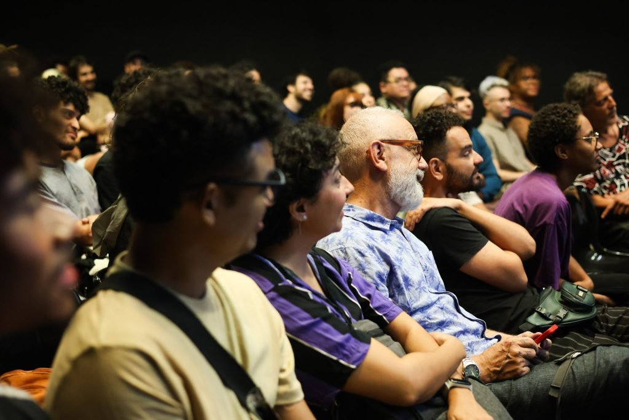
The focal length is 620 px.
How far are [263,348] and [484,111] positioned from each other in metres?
7.35

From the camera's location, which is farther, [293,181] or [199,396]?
[293,181]

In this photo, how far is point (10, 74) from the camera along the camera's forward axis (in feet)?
2.74

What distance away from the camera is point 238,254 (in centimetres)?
116

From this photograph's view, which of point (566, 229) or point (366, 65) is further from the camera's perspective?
point (366, 65)

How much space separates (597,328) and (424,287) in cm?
98

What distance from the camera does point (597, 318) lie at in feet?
8.68

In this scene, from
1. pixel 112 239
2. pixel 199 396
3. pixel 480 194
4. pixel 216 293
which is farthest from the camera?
pixel 480 194

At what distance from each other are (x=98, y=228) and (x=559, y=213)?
6.57 ft

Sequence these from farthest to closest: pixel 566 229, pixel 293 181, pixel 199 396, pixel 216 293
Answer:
1. pixel 566 229
2. pixel 293 181
3. pixel 216 293
4. pixel 199 396

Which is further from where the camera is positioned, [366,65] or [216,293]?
[366,65]

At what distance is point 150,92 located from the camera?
41.9 inches

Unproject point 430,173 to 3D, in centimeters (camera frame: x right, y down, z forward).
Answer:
(51, -16, 276)

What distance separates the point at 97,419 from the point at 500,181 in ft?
14.1

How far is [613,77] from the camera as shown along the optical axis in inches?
295

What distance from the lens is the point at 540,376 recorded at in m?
2.09

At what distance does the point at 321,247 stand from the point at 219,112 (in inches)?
41.5

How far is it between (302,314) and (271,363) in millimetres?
237

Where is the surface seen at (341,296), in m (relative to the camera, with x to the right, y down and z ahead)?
(0.07, 0.24, 1.71)

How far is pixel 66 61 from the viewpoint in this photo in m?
6.61

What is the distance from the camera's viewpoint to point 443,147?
110 inches

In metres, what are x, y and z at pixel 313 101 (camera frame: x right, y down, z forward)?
(-0.01, -1.53, 8.77)

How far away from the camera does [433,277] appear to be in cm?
217
